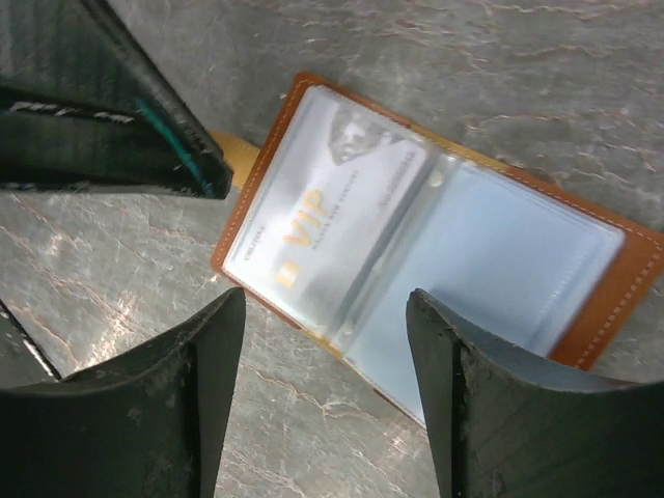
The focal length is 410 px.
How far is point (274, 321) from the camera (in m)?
0.197
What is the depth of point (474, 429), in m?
0.084
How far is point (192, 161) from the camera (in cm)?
14.1
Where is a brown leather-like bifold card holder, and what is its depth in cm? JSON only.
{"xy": [363, 210], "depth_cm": 17.0}
